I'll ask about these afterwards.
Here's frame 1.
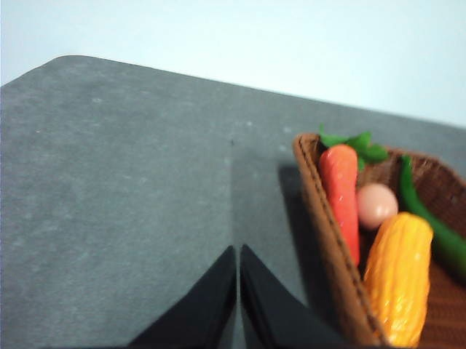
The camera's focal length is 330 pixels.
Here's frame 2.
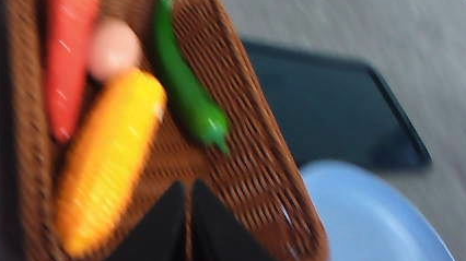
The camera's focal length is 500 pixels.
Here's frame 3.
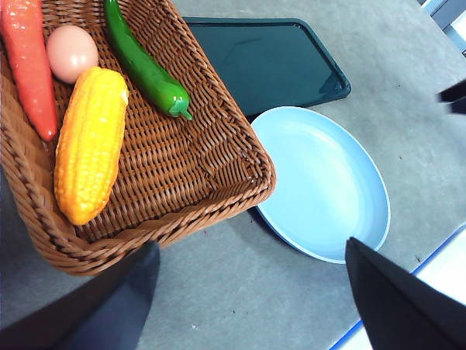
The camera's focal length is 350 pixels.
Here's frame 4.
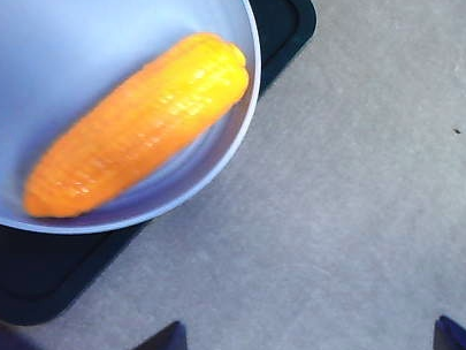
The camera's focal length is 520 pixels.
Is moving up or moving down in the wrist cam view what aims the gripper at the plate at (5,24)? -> up
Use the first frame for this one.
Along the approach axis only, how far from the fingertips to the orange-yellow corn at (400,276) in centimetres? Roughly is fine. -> 9
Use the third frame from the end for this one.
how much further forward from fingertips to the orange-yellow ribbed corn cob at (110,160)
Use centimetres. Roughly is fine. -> 16
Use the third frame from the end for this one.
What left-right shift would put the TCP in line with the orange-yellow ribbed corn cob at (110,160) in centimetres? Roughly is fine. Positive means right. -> -5
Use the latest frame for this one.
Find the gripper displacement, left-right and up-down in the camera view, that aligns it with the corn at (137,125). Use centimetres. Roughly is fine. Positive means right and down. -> (-9, -2)
